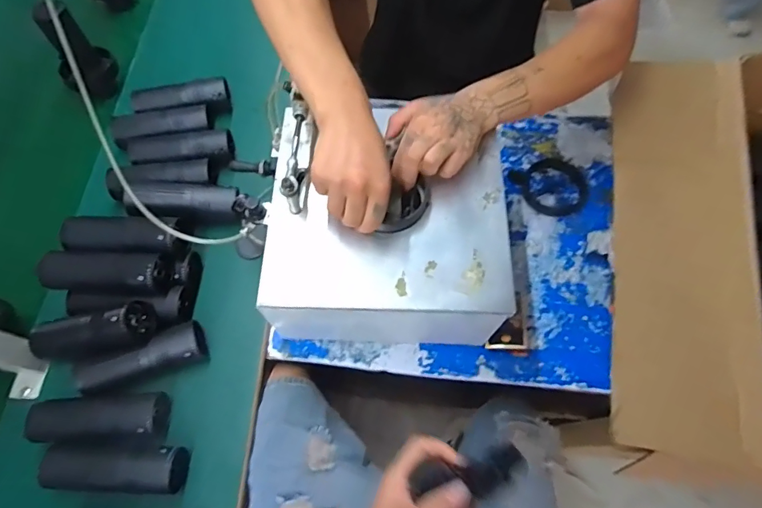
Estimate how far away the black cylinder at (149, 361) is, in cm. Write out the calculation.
Edge pixels: (74, 379), (205, 337)
Real span ~ 19.0 cm
Span in the image = sqrt((205 - 74)**2 + (379 - 337)**2) = 138 px
Focal length ~ 450 px
Distance from the camera = focal length * real span / span in the image = 450 * 19.0 / 138 = 62.0 cm
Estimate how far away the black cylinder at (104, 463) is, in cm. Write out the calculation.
Edge pixels: (40, 462), (188, 469)
Real span ~ 18.7 cm
Span in the image = sqrt((188 - 40)**2 + (469 - 462)**2) = 148 px
Distance from the camera = focal length * real span / span in the image = 450 * 18.7 / 148 = 56.9 cm
